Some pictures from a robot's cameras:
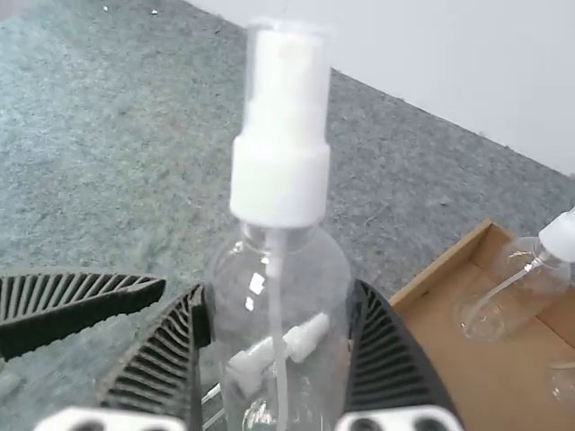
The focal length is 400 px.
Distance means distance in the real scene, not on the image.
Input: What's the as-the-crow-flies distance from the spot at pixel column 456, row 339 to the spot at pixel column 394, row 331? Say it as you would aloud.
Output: Thirty centimetres.
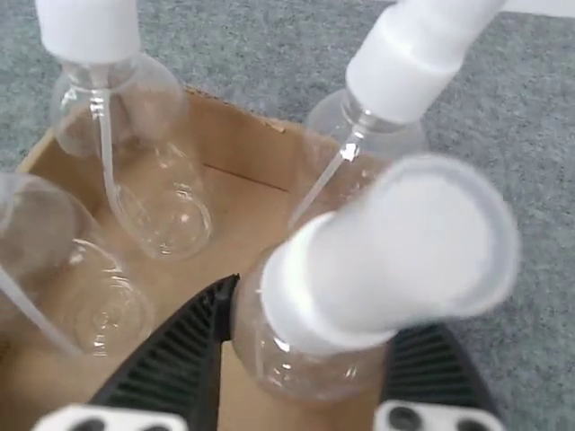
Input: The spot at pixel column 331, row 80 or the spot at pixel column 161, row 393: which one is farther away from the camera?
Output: The spot at pixel column 331, row 80.
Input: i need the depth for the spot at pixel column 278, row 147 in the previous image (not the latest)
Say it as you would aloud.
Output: Nine centimetres.
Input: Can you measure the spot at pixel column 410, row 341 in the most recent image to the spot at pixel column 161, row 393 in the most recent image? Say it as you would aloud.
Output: Six centimetres.
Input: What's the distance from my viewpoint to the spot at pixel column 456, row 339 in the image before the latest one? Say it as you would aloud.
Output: Thirty-six centimetres.
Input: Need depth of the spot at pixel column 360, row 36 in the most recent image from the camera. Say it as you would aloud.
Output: Thirty centimetres.
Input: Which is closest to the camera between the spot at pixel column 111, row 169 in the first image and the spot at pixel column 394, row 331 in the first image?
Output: The spot at pixel column 394, row 331 in the first image.
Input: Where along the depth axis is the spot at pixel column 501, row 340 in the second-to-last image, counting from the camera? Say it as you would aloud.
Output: Thirty-six centimetres.
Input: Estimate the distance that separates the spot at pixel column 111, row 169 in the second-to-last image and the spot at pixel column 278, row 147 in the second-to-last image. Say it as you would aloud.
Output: Forty centimetres.
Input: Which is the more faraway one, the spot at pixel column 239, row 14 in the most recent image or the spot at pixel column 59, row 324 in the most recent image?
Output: The spot at pixel column 239, row 14 in the most recent image.
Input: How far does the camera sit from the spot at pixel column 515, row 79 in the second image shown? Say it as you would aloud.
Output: Twenty-nine centimetres.
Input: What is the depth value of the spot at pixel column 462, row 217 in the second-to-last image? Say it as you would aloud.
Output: Forty-four centimetres.
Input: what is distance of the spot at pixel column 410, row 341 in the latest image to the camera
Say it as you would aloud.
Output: Ten centimetres.
